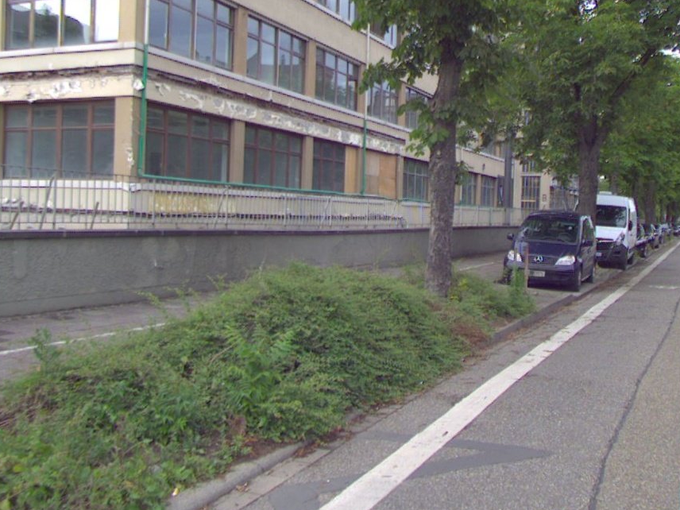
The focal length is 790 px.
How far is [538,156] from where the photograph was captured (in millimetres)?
27460

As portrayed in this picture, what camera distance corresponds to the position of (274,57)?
3243 cm

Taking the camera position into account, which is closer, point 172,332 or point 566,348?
point 172,332

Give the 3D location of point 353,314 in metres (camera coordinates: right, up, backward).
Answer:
(0.12, -0.49, -6.77)

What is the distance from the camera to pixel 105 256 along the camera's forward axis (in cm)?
1059

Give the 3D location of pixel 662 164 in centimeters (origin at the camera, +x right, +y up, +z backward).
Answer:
(1930, 524, -4664)

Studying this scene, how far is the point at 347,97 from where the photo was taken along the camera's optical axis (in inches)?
1598

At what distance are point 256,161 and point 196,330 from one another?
30661mm

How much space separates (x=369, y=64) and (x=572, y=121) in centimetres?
1410

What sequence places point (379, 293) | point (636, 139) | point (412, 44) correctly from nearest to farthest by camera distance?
point (379, 293)
point (412, 44)
point (636, 139)

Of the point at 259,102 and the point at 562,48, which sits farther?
the point at 259,102

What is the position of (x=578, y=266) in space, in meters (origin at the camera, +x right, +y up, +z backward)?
(5.25, -0.24, -17.30)

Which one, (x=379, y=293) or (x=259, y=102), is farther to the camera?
(x=259, y=102)

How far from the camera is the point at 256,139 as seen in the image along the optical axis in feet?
119

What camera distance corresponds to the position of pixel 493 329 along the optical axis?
33.6 feet

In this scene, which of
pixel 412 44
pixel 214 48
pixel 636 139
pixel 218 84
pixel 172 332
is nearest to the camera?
pixel 172 332

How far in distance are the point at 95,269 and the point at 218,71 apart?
1906 cm

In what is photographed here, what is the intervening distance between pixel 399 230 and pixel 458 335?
11.5 m

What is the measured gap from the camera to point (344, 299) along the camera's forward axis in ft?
22.5

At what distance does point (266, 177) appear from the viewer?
36211 mm

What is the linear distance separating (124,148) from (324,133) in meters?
13.5

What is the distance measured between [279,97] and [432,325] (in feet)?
83.1

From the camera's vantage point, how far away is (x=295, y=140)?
35.3 metres
